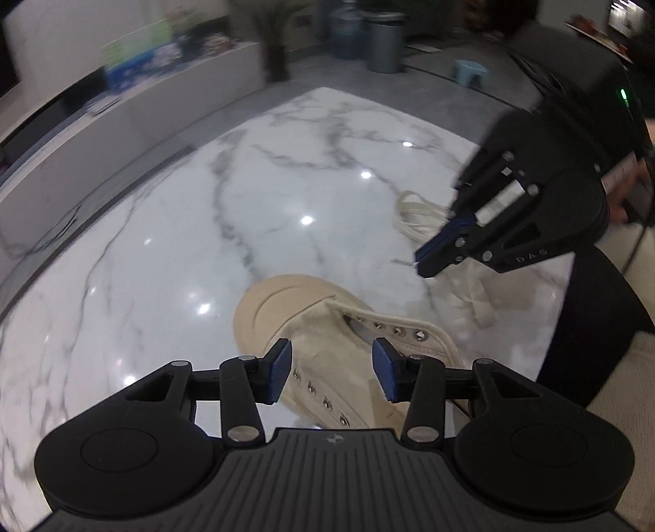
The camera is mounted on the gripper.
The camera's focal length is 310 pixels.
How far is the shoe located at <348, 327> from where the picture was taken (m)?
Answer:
Estimated at 0.23 meters.
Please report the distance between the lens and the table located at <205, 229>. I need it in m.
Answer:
Estimated at 0.35 meters.
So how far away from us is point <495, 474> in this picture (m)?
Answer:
Roughly 0.04 meters.
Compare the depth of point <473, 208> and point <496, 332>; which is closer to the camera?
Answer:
It looks like point <473, 208> is nearer.
